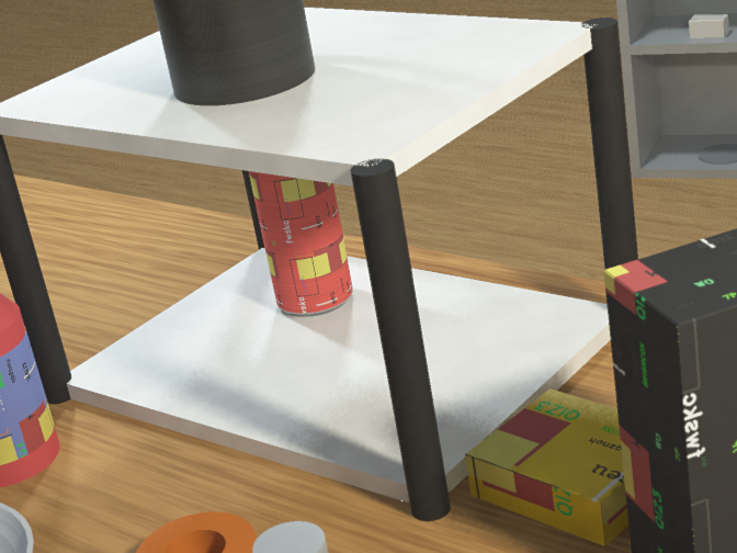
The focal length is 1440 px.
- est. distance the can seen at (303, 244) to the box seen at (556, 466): 274 millimeters
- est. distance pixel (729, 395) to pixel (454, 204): 2075 millimeters
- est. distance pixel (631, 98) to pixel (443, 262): 1626 millimeters
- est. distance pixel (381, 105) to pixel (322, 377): 204 millimeters
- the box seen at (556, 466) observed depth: 735 millimeters
